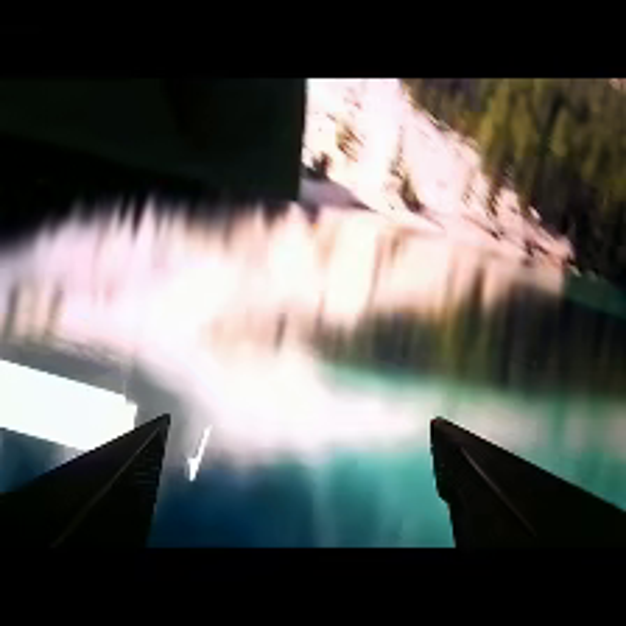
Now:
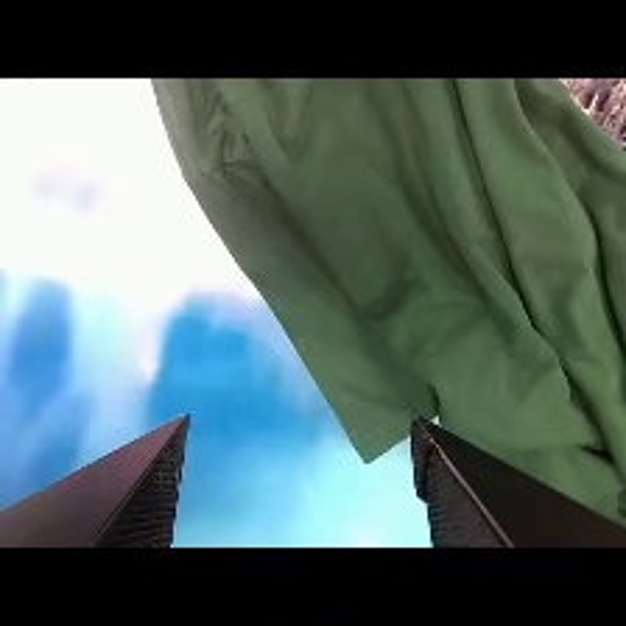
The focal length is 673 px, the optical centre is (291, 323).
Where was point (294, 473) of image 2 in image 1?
out of view
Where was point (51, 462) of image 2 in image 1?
out of view
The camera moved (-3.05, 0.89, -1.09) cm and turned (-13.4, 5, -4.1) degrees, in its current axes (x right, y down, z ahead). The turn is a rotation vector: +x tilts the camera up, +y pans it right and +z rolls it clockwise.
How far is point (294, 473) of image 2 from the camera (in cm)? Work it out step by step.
Match in image 1: out of view, so can't triangulate
Depth ~ 45.8 cm
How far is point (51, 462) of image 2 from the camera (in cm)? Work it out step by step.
Match in image 1: out of view, so can't triangulate
Depth ~ 41.8 cm
